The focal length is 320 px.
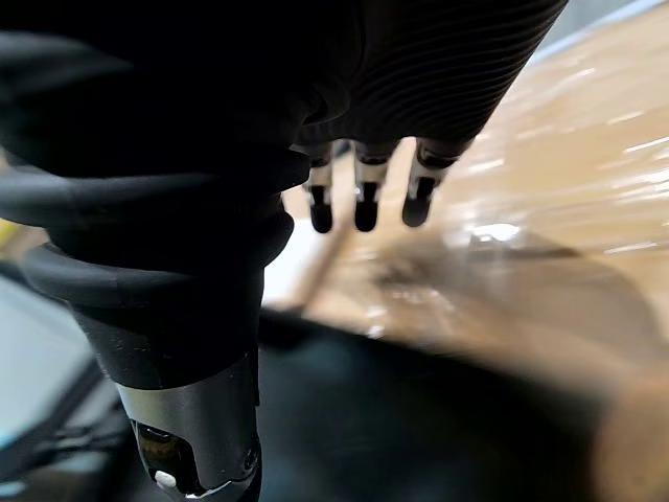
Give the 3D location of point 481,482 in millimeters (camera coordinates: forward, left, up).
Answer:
(93, -46, -64)

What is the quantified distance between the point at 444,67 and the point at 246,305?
68 millimetres

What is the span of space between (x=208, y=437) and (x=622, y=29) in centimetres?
25.1

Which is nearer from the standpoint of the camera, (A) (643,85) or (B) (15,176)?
(B) (15,176)

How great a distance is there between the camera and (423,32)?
0.202ft

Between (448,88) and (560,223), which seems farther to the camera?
(560,223)

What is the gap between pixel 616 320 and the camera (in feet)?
0.314

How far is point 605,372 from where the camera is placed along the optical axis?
9.0 centimetres

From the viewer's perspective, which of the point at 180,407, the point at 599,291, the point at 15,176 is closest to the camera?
the point at 15,176

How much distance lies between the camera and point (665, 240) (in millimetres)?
99

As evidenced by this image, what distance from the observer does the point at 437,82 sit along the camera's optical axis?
74mm

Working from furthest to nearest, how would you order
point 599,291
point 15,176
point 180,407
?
1. point 599,291
2. point 180,407
3. point 15,176

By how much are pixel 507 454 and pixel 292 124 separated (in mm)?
108

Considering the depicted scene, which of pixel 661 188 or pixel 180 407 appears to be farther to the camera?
pixel 661 188

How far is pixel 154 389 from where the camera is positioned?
70 mm

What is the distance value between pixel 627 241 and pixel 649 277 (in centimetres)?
1.5

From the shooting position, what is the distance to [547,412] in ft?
0.306

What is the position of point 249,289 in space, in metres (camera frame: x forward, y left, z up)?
(0.068, 0.016, -0.005)

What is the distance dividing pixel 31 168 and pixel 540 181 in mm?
165

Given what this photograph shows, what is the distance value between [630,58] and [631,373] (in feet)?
0.485

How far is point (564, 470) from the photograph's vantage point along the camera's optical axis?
8.4 cm

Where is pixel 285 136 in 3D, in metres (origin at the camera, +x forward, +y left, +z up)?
(0.062, 0.008, 0.025)

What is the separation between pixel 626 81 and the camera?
13.6 centimetres
